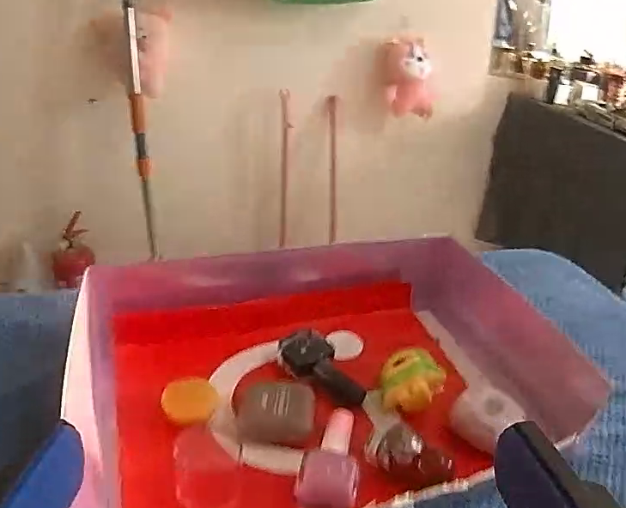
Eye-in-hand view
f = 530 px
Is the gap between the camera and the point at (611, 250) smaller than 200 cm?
Yes.

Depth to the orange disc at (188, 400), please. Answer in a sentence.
The camera depth at the orange disc at (188, 400) is 32.7 cm.

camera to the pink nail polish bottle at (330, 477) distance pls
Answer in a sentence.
The camera depth at the pink nail polish bottle at (330, 477) is 27.3 cm.

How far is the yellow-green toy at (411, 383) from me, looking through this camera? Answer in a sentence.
Relative to the camera, the yellow-green toy at (411, 383) sits at a depth of 33.7 cm.

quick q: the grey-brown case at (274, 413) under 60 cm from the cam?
Yes.

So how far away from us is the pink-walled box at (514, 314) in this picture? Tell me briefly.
The pink-walled box at (514, 314) sits 38.5 cm from the camera.

